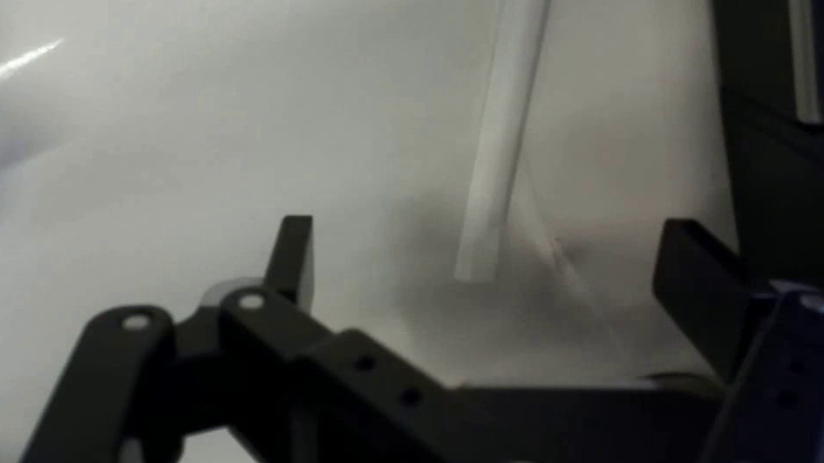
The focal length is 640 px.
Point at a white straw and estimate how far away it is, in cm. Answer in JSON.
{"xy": [516, 70], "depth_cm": 18.9}
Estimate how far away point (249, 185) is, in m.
0.200
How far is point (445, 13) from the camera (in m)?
0.181
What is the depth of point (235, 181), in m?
0.199
